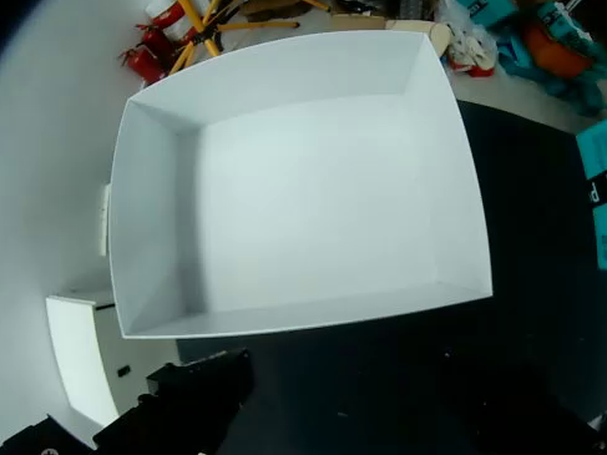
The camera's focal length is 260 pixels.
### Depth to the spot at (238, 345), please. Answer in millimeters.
345 millimeters

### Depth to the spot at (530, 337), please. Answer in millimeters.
277 millimeters

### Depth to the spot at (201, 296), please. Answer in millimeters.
358 millimeters

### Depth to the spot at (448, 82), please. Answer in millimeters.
207 millimeters

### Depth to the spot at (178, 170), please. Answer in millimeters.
385 millimeters

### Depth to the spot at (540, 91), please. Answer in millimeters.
331 millimeters

